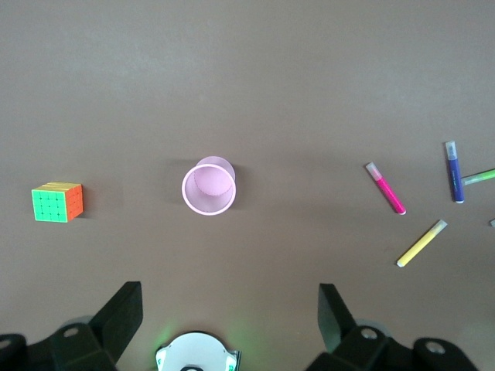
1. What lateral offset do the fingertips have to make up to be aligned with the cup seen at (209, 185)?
7 cm to the left, more or less.
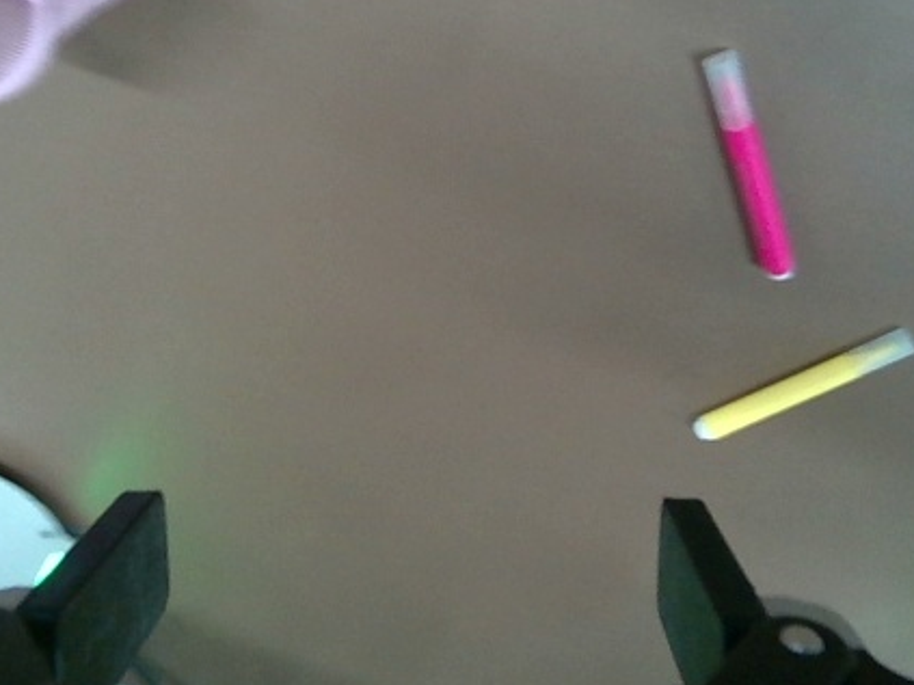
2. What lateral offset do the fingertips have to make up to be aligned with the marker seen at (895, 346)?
25 cm to the right, more or less.
